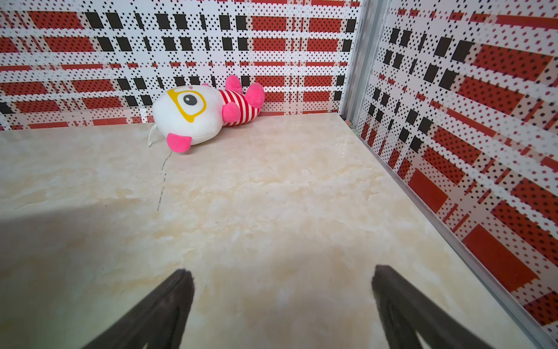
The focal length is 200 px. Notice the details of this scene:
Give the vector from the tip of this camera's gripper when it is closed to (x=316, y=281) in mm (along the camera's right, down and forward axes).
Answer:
(38, 51, 103)

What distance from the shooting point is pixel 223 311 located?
0.18 metres

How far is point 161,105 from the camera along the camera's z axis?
313 millimetres

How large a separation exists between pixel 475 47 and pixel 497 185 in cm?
16.3

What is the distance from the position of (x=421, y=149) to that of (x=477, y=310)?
22.8 centimetres

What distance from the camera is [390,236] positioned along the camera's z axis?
240mm

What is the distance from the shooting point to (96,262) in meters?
0.20

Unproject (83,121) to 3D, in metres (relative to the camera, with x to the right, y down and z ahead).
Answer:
(-0.425, -0.104, 0.424)

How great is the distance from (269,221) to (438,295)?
0.616 ft

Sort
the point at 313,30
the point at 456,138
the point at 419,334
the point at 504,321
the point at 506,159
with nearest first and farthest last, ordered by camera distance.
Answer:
the point at 419,334 < the point at 504,321 < the point at 506,159 < the point at 456,138 < the point at 313,30

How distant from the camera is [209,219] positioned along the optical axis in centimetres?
24.8

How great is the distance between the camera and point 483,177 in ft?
0.83

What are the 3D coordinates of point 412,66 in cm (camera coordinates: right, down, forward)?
(22.8, -17.0, 33.3)

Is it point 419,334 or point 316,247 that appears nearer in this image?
point 419,334

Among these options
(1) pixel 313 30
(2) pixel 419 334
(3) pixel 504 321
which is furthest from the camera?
(1) pixel 313 30

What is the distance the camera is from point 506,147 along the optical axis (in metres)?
0.23

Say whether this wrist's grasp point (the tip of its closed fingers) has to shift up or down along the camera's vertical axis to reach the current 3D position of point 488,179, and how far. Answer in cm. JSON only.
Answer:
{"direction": "up", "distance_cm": 4.3}

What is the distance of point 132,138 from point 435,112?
54.4 centimetres

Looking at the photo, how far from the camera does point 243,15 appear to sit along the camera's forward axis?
37.5 centimetres

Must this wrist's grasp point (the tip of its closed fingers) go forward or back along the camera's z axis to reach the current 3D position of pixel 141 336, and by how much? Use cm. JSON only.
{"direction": "back", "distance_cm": 3.2}

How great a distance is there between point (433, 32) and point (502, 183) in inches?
8.66

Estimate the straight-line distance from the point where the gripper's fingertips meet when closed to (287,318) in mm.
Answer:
106

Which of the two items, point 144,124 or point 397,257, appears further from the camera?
point 144,124

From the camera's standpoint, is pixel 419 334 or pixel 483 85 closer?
pixel 419 334

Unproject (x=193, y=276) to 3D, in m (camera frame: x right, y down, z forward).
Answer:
(-0.085, 0.097, 0.197)

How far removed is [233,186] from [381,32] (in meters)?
0.40

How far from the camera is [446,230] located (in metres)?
0.31
